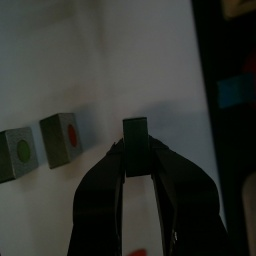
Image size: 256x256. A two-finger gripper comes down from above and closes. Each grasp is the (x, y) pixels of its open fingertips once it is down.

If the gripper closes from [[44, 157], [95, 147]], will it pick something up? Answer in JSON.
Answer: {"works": true}

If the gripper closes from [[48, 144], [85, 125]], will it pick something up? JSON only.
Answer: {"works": true}

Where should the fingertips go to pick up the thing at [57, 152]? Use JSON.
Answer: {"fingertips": [[39, 145], [96, 133]]}

